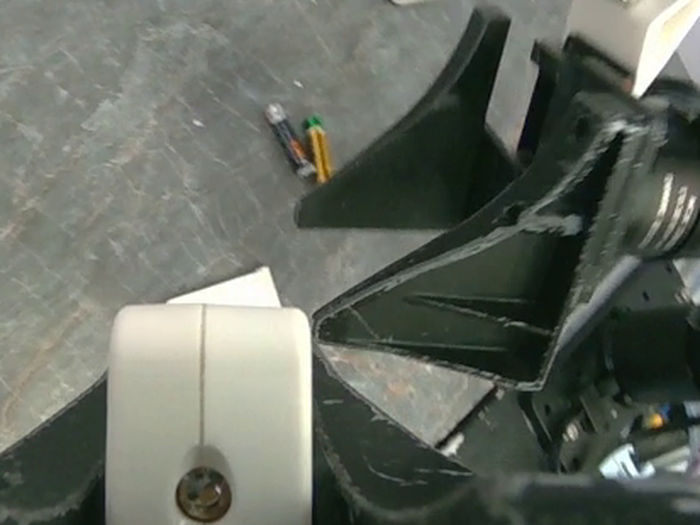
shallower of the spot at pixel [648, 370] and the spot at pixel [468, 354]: spot at pixel [468, 354]
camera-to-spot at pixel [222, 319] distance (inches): 3.7
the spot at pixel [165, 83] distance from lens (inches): 14.3
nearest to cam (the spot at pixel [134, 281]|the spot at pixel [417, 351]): spot at pixel [417, 351]
